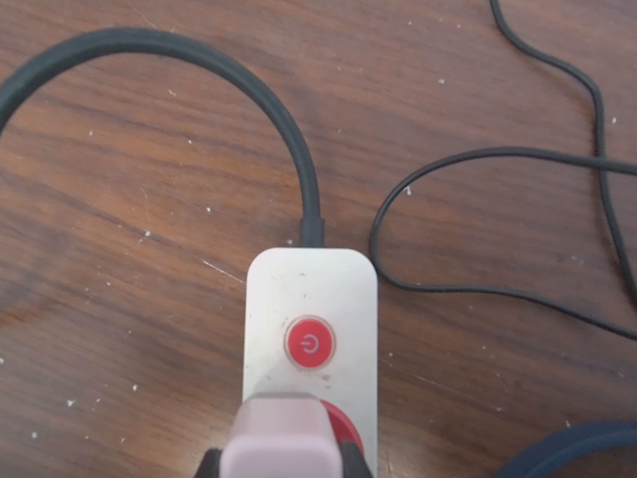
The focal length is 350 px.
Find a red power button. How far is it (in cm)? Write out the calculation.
Location: (311, 336)
Endpoints: (286, 343), (334, 343)
Apparent span = 334 - 286 = 48 px
Actual span ~ 1.3 cm
Distance = focal length * actual span / apparent span = 350 * 1.3 / 48 = 9.5 cm
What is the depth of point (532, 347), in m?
0.13
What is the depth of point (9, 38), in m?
0.15
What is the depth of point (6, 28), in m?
0.15
